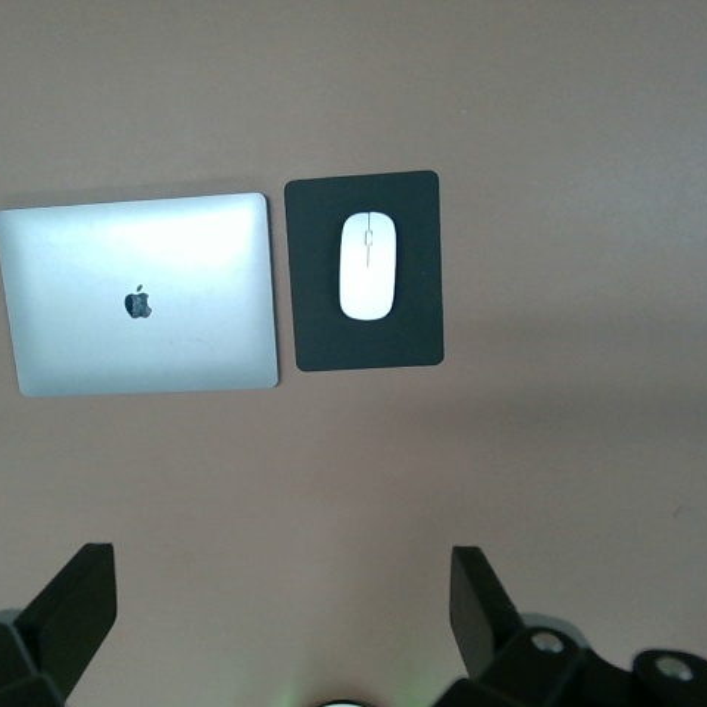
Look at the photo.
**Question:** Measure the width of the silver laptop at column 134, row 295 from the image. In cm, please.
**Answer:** 21.1

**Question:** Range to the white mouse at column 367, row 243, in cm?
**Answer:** 59.5

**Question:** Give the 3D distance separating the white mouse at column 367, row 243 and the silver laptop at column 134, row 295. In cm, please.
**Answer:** 26.3

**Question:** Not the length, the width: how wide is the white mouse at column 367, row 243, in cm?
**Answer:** 5.8

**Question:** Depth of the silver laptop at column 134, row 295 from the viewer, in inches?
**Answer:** 25.0

